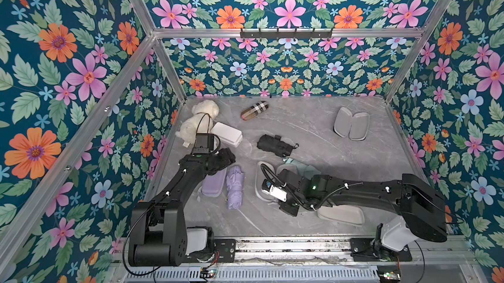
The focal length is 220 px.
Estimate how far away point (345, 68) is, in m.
1.12
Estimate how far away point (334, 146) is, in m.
1.03
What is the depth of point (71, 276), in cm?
59.9
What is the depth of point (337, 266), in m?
0.73
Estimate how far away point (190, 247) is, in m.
0.55
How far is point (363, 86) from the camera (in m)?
1.21
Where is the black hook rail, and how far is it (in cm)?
(260, 35), 94.2 cm
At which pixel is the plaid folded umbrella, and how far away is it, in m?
(252, 110), 1.125 m
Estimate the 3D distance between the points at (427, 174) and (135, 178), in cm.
126.3
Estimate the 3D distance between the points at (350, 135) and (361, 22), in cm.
51.5
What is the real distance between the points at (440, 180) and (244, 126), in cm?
90.1
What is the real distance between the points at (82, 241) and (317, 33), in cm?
109.3
